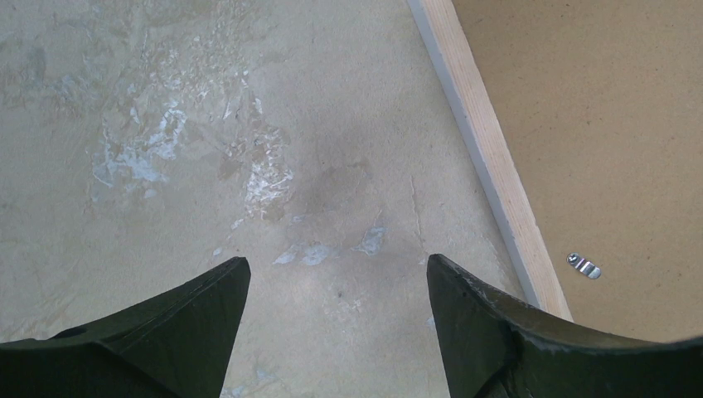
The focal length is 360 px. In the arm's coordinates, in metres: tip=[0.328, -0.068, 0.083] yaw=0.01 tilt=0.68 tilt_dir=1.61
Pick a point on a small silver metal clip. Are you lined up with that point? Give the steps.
Small silver metal clip: at (577, 261)
Spot straight below the gripper: (346, 226)
Gap right in the picture ≈ 0.138 m
Gap up in the picture ≈ -0.018 m
Picture right, in the arm's axes = (cos(yaw), sin(yaw)) = (cos(0.01), sin(0.01)) = (1.000, 0.010)
Picture up, in the arm's axes = (-sin(yaw), cos(yaw)) = (-0.010, 1.000)
Move = gap right * picture right + gap up * picture up = 0.138 * (1.000, 0.010) + (-0.018) * (-0.010, 1.000) = (0.138, -0.017) m
Target = tip + move = (0.328, -0.068) + (0.138, -0.017) = (0.466, -0.085) m
Length of the move = sqrt(0.138^2 + (-0.017)^2) = 0.139 m
Lined up (within 0.02 m)? 0.139 >= 0.02, so no
